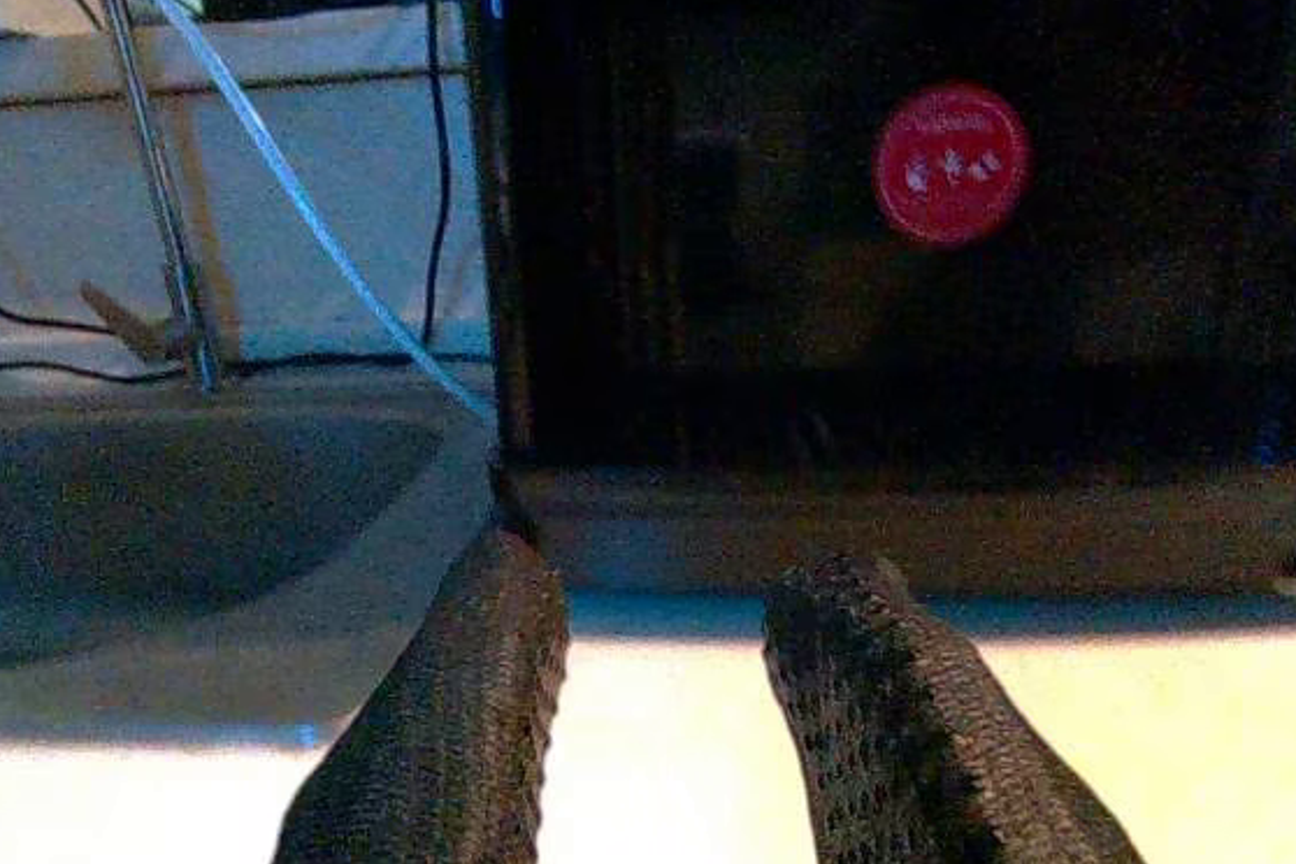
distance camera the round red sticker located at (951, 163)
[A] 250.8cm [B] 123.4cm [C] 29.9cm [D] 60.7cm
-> C
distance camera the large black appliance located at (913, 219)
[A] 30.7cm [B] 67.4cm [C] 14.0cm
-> A
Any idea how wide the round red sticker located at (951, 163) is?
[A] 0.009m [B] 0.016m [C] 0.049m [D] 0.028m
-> C
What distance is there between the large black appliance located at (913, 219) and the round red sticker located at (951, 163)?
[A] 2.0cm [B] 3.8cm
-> A
